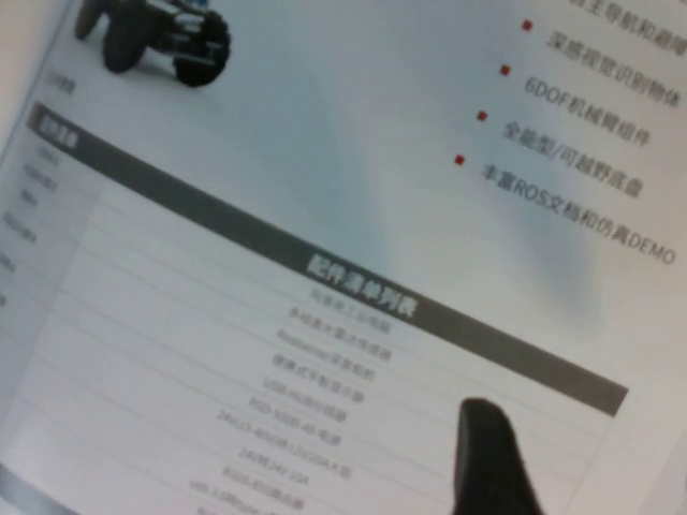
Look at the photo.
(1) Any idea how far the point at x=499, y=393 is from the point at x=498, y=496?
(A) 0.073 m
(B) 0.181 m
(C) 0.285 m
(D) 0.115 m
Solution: A
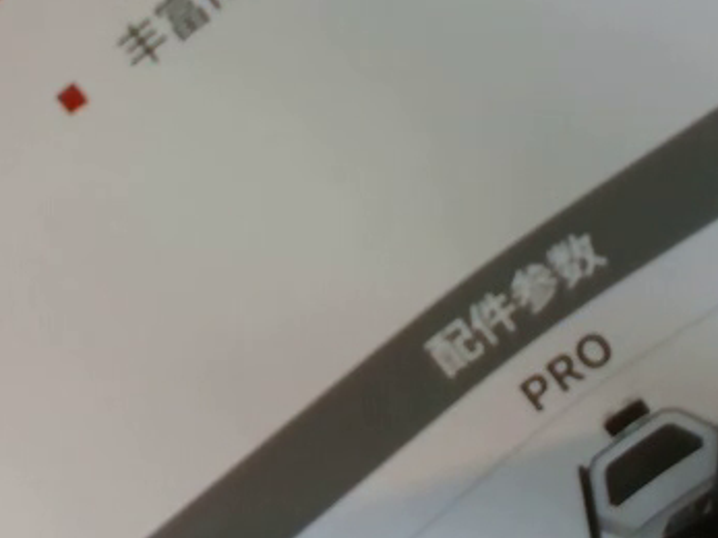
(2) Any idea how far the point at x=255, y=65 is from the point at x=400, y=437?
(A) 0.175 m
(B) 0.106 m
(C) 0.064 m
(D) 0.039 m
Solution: D
